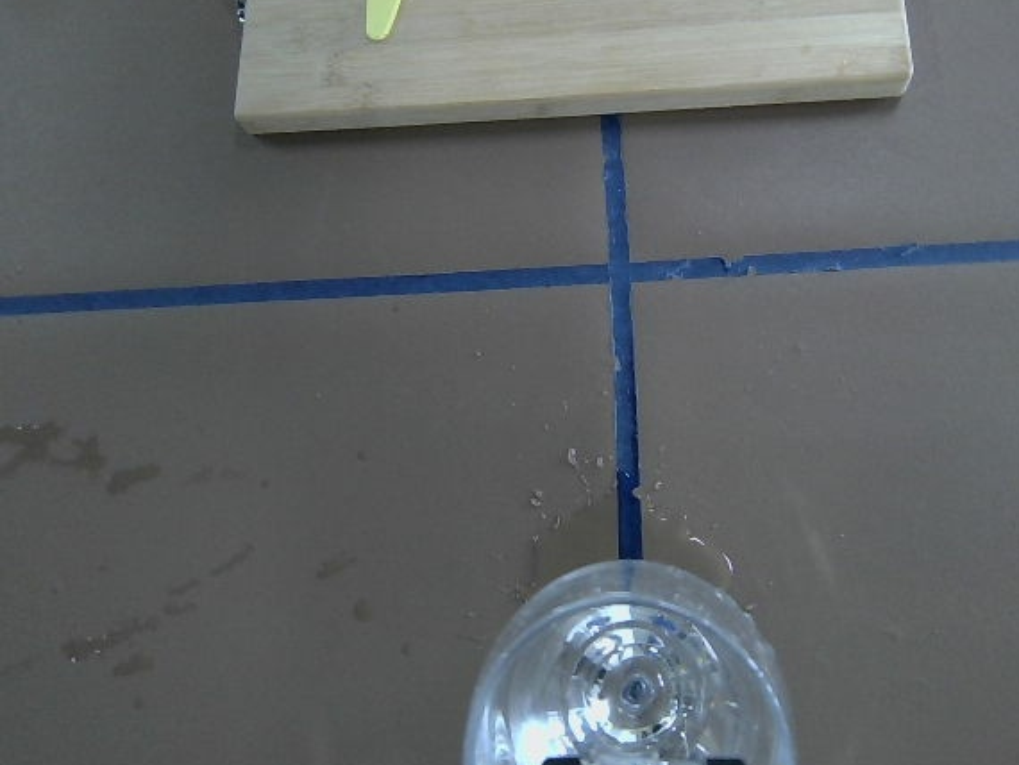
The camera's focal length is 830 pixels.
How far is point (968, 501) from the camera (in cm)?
35.2
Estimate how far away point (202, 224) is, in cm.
41.7
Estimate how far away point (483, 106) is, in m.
0.404
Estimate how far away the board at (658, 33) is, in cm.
41.1
